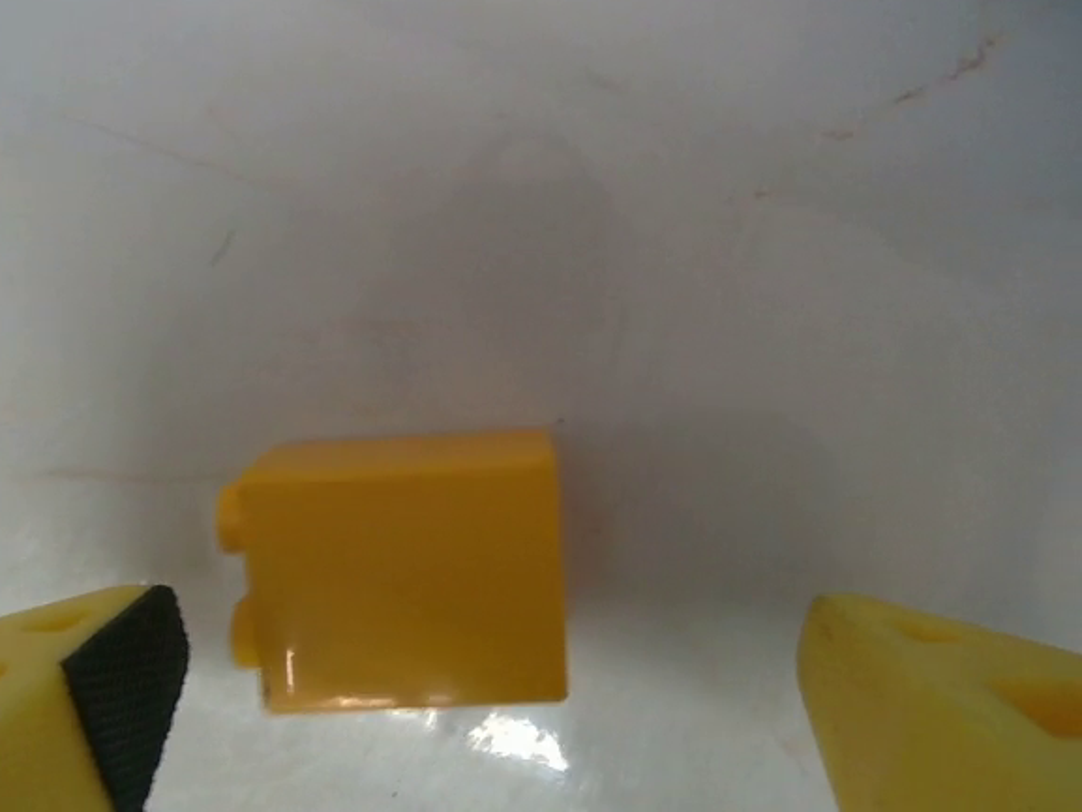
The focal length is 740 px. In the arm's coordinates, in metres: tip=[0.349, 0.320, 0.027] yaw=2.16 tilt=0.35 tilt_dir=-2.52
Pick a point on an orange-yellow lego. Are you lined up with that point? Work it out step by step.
Orange-yellow lego: pixel (404, 554)
Where the gripper would land: (489, 625)
Gap right in the picture: about -0.010 m
Gap up in the picture: about 0.012 m
Picture right, in the arm's axes = (cos(yaw), sin(yaw)) = (cos(2.16), sin(2.16)) = (-0.556, 0.831)
Picture up, in the arm's axes = (-sin(yaw), cos(yaw)) = (-0.831, -0.556)
Move = gap right * picture right + gap up * picture up = -0.010 * (-0.556, 0.831) + 0.012 * (-0.831, -0.556) = (-0.004, -0.015) m
New position = tip + move = (0.349, 0.320) + (-0.004, -0.015) = (0.345, 0.305) m
Distance to move = sqrt((-0.004)^2 + (-0.015)^2) = 0.016 m
Lined up (within 0.02 m)? 0.016 < 0.02, so yes
